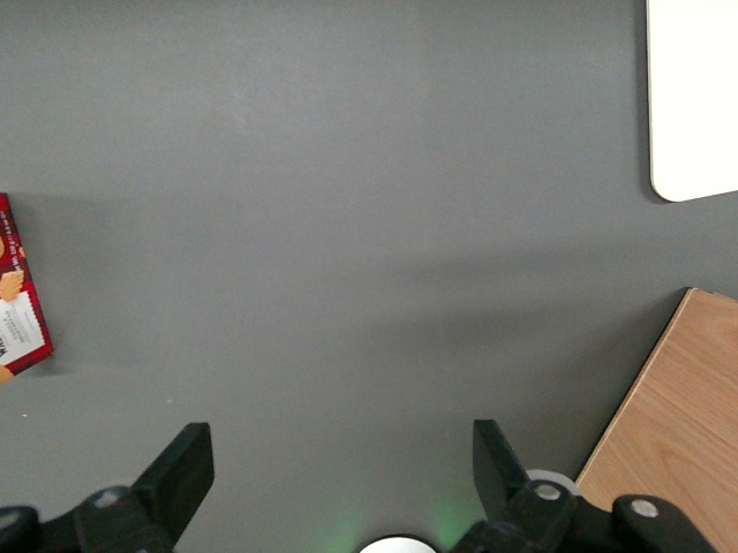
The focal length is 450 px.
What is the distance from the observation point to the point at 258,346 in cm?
59.1

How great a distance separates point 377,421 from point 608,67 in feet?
1.714

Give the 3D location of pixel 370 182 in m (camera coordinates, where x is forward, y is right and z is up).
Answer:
(0.534, -0.002, 0.119)

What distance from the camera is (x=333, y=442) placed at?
634mm

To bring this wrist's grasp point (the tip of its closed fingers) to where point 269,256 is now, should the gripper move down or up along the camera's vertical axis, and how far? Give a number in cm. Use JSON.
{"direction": "up", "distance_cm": 8.5}

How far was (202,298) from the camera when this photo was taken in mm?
572

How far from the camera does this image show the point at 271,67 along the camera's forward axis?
0.497 meters

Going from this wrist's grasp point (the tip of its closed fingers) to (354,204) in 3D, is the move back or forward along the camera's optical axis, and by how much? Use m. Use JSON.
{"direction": "forward", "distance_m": 0.377}

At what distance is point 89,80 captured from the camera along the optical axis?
50.0cm

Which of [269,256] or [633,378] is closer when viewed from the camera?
[269,256]

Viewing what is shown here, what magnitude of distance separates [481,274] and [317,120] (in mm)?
273

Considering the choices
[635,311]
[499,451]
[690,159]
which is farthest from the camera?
[635,311]

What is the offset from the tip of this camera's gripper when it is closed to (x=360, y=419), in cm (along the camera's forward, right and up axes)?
(46.1, -0.5, -14.0)

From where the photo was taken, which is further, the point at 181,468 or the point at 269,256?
the point at 269,256

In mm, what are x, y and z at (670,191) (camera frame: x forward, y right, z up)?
(534, 359, 109)

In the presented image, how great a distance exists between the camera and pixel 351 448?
2.089ft

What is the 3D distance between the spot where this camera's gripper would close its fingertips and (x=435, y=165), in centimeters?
42.1

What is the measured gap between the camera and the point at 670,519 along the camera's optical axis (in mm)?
91

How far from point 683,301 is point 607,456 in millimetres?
229

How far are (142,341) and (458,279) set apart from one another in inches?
16.60

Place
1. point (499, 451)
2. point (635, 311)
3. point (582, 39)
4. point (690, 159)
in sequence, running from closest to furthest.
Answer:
point (499, 451) < point (582, 39) < point (690, 159) < point (635, 311)

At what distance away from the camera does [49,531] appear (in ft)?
0.330

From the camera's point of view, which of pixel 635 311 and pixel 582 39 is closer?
pixel 582 39

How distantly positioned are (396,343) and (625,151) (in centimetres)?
36.4

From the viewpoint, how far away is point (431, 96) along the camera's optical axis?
1.664ft

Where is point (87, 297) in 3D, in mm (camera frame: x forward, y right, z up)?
(571, -367, -20)

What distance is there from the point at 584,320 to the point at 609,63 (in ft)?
1.012
